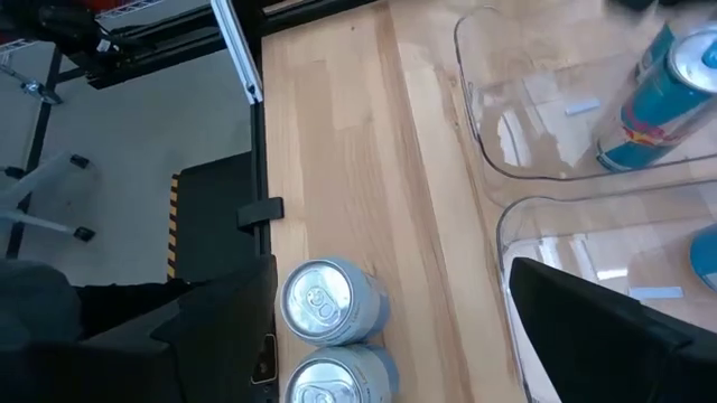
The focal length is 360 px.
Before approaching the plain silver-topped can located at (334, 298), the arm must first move 2.9 cm to the left and 9.5 cm down.
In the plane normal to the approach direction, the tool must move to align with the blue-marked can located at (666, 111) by 19.9 cm to the right and 2.9 cm up.
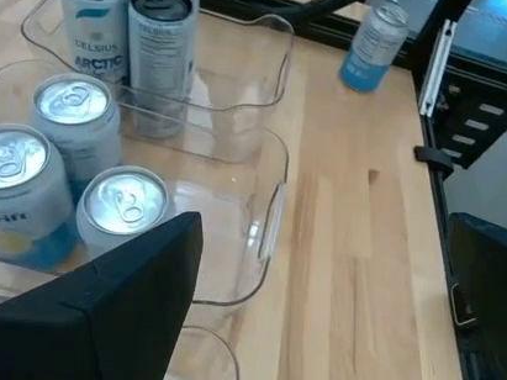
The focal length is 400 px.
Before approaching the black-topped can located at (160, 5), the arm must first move 13.2 cm to the left and 6.6 cm up.
